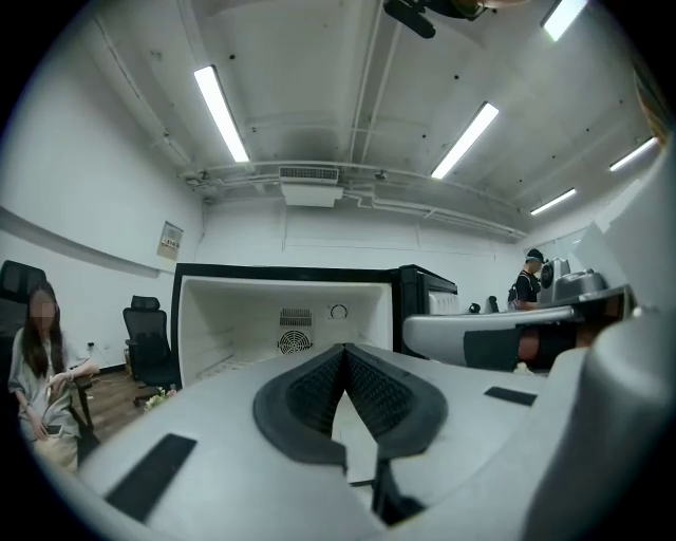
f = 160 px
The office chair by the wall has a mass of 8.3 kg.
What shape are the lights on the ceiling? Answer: The ceiling lights are long, thin rectangles.
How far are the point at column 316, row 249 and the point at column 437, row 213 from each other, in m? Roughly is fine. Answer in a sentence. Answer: They're about 2.4 metres apart.
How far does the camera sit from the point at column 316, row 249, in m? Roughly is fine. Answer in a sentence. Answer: The camera is 2.6 metres from the point at column 316, row 249.
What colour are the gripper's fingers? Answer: The gripper's fingers are black.
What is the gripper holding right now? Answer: The gripper doesn't appear to be holding anything.
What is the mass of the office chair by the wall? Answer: The office chair by the wall has a mass of 8.3 kg.
